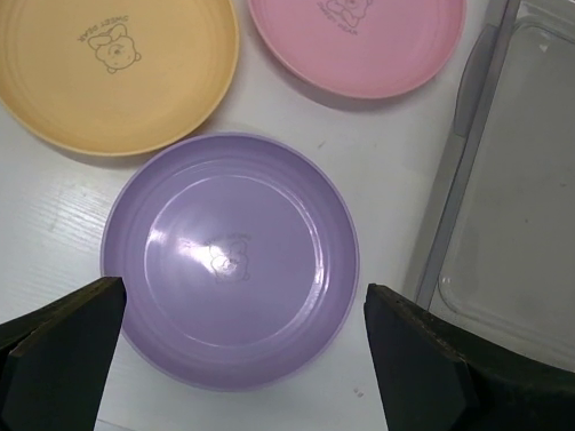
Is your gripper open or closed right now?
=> It's open.
Could you estimate how far the orange-yellow plate at (105, 54) is from the camera? Reply in plain English.
=> Looking through the camera, the orange-yellow plate at (105, 54) is about 365 mm away.
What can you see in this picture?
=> Three plates, one yellow, one pink and one purple, lie on a white surface beside a grey tray-like container, with two black gripper fingers in the foreground.
depth of the surface at (490, 282)
Reply in plain English.
=> In this image, the depth of the surface at (490, 282) is roughly 409 mm.
How much deeper does the surface at (400, 113) sit in the image than the surface at (44, 49)? Reply in plain English.
=> The surface at (400, 113) is more remote from the camera than the surface at (44, 49) by 59 mm.
Estimate depth: the surface at (298, 292). Reply in plain English.
=> The camera is separated from the surface at (298, 292) by 369 mm.
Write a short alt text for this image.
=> Pastel plates with cartoon bear prints on a white surface, seen from above between a robot's gripper fingers.
